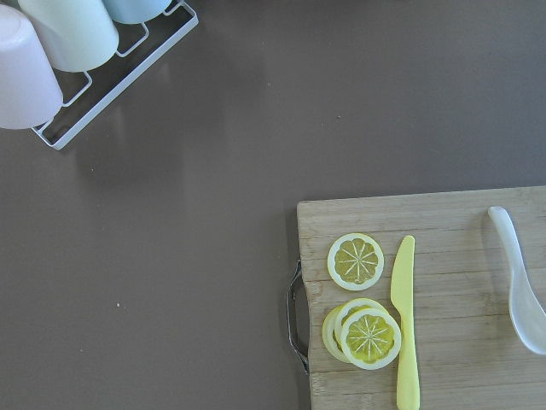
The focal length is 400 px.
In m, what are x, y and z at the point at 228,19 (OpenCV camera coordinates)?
(-0.055, -0.227, 0.479)

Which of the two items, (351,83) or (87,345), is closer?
(87,345)

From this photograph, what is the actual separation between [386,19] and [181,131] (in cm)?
28.0

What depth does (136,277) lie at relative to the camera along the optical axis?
1.402 ft

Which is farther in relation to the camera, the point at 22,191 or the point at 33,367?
the point at 22,191

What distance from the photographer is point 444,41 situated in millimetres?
472

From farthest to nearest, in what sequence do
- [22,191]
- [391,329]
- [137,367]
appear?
[22,191] > [137,367] > [391,329]

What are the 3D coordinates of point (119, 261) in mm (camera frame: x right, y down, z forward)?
(-167, 59, 430)

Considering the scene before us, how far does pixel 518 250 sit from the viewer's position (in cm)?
39.5

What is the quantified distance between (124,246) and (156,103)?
0.549ft

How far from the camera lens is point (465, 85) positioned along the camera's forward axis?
18.19 inches

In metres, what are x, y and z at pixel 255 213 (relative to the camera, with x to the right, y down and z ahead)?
(-0.020, 0.006, 0.438)

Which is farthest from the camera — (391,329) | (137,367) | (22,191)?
(22,191)

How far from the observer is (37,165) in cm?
44.9

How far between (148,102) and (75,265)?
0.656ft

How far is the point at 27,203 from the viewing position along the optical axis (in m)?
0.442

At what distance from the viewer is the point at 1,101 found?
337 mm

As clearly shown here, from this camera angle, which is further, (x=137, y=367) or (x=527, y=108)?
(x=527, y=108)

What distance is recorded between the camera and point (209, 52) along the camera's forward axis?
47.2 cm

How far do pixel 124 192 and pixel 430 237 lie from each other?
335 millimetres

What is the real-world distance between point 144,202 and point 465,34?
42.5 centimetres

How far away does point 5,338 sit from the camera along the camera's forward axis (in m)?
0.417

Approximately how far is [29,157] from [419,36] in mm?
476
